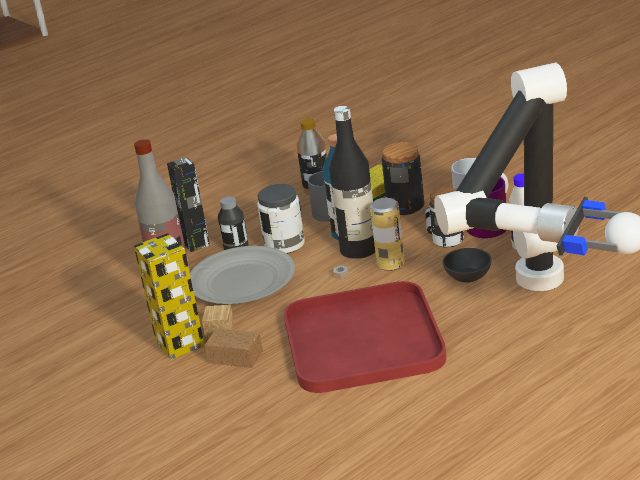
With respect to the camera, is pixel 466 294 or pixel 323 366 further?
pixel 466 294

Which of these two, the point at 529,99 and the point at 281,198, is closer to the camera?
the point at 529,99

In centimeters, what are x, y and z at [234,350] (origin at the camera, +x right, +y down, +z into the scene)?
(-14.6, 18.9, 207.7)

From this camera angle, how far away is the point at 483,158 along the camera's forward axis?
195.5 centimetres

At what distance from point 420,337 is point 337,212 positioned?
1.141ft

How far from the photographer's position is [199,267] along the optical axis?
2369mm

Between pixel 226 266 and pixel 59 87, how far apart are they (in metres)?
1.200

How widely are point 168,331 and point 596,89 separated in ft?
4.341

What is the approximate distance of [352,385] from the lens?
6.566 ft

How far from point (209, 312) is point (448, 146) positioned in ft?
2.690

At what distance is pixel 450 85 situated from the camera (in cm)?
302.8

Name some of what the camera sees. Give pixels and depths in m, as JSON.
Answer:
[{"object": "bottle", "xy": [232, 224], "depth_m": 2.405}, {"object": "ball", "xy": [624, 232], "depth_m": 1.769}]

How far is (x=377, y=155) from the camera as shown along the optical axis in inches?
107.80

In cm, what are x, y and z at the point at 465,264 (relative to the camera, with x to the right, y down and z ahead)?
(27.3, 4.6, 227.4)

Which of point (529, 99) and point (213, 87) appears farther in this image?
point (213, 87)

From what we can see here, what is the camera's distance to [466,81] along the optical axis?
9.967 ft

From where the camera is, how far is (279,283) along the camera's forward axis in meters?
2.288

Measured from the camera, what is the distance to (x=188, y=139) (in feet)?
9.647
